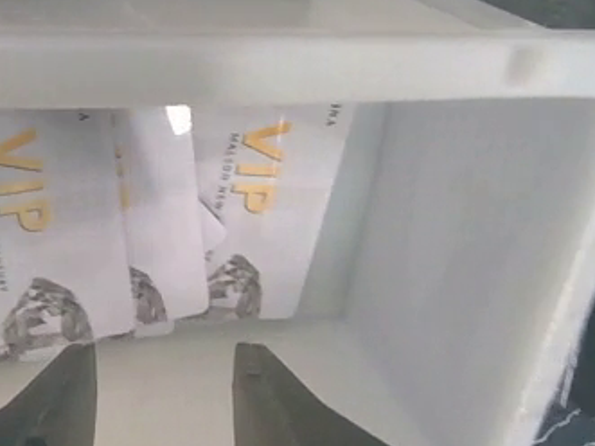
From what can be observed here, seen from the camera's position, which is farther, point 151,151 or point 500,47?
point 151,151

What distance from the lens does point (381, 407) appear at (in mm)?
216

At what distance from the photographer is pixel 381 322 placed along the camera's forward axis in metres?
0.229

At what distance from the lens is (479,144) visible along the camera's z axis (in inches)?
7.28

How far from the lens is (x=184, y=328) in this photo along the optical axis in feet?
0.739

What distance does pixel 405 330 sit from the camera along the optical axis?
217mm

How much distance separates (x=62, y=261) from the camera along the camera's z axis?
19.4cm

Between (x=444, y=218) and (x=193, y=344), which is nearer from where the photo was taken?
(x=444, y=218)

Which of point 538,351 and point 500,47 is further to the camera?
point 538,351

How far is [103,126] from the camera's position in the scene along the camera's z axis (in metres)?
0.182

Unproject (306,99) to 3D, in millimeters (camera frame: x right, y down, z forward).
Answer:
(1, -19, 121)

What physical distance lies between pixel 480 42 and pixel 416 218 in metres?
0.087

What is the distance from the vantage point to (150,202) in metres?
0.196

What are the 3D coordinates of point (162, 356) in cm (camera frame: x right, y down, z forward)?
(-3.9, 3.8, 21.8)

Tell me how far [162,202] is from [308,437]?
0.371 feet

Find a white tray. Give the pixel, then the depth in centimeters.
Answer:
[489, 178], 18.2 centimeters

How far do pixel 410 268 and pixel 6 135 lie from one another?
0.109 metres

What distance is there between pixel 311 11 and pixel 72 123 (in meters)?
0.060
